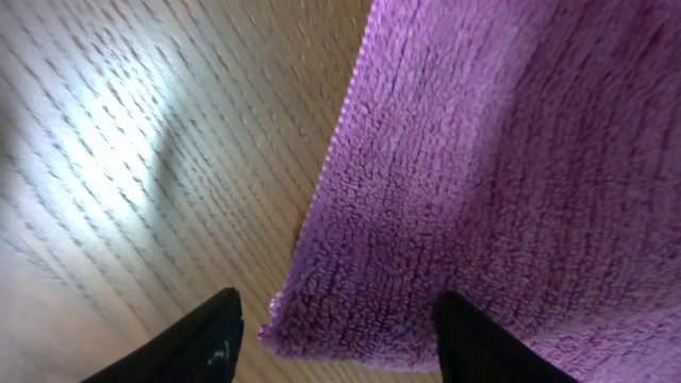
Looking at the gripper, is the soft lilac terry cloth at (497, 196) off to its left or its right?
Options: left | right
right
In gripper-forward terms, how far away is the soft lilac terry cloth from the tips?
Options: 4.6 cm | 2.2 cm
2.2 cm
